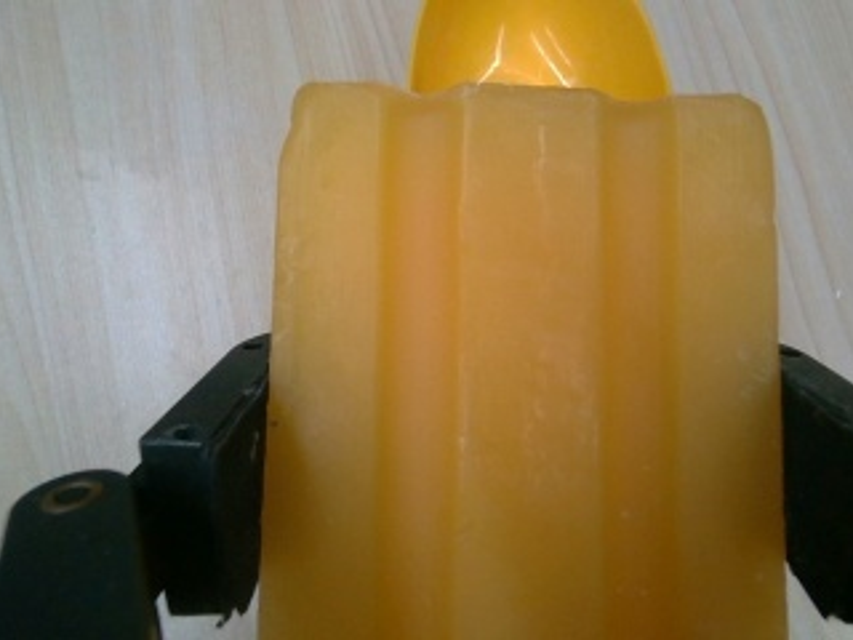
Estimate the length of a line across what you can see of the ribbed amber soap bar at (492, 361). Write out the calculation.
True size ≈ 6.6 cm
Edges: (270, 361), (777, 361)
Size in pixels = 777 - 270 = 507 px
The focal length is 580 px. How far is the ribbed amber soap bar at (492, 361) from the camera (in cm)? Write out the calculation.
Distance from the camera = focal length * true size / size in pixels = 580 * 6.6 / 507 = 7.6 cm
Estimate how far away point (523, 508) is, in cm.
7.1
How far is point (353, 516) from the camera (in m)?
0.073
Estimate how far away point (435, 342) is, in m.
0.073
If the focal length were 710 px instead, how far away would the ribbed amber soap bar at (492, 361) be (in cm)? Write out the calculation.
Distance from the camera = focal length * true size / size in pixels = 710 * 6.6 / 507 = 9.2 cm
